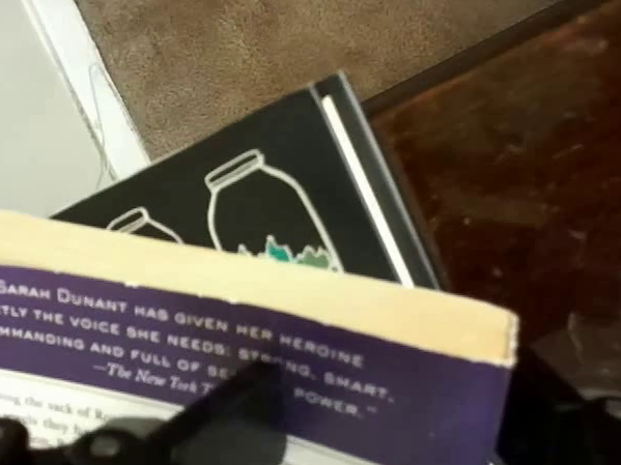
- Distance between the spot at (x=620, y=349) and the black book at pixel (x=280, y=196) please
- 0.083 m
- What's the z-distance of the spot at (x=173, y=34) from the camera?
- 1.130 m
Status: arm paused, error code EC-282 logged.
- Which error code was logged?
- The logged error code is EC-282.
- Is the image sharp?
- No, it is rather soft, with the dark parts along the bottom edge especially blurry.
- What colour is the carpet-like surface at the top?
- It is brown.
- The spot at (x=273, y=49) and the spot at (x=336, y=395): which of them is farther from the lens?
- The spot at (x=273, y=49)
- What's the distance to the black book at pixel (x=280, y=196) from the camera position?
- 0.184 m
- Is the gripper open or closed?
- It looks open, with dark blurry parts apart at the lower left and lower right, though it's hard to be certain.
